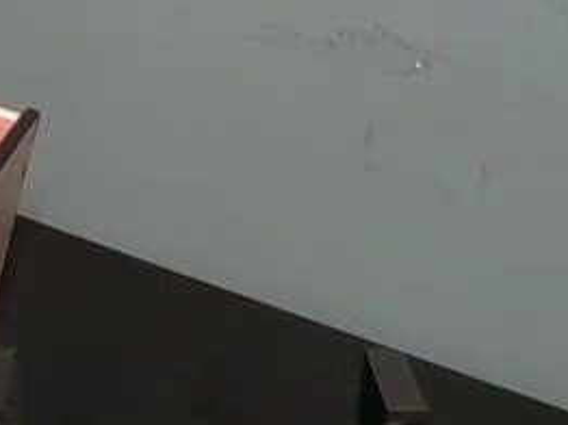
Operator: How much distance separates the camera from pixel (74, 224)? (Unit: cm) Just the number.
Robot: 49.4
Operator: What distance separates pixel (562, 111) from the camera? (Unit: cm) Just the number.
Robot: 44.4
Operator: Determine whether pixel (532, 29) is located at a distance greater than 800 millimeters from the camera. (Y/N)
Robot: N
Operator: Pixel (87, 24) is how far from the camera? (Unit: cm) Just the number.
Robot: 43.4
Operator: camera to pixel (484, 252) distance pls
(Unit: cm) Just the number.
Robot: 48.5
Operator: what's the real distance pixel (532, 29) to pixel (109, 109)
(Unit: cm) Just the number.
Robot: 21.8
